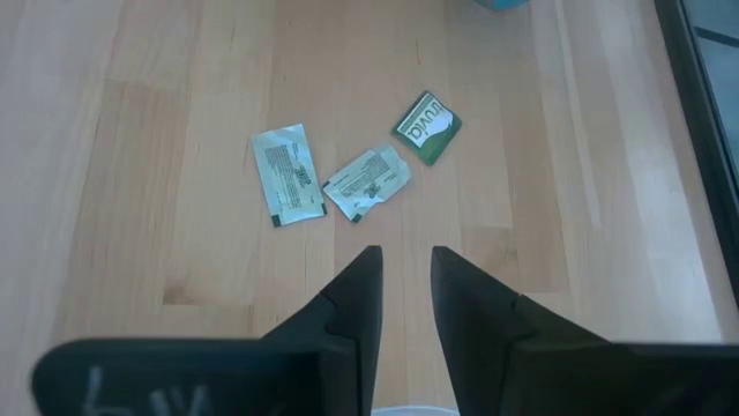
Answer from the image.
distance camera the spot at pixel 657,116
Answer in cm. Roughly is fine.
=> 38 cm
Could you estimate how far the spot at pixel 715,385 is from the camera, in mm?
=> 35 mm
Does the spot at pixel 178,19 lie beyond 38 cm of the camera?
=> no
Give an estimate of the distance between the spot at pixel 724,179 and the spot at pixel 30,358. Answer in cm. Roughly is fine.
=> 55 cm
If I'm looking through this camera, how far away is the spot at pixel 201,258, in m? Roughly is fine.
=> 0.21 m
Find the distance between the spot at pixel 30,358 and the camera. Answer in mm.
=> 175 mm
